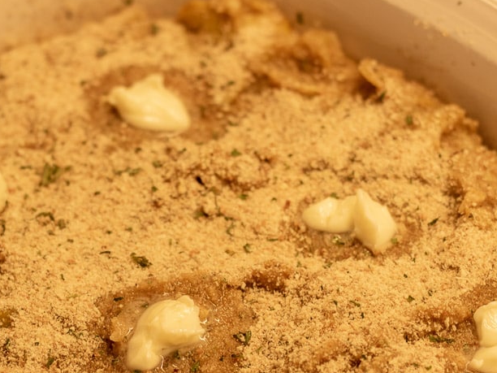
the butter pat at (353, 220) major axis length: 2.7 centimeters
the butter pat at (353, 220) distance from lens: 42.7 centimeters
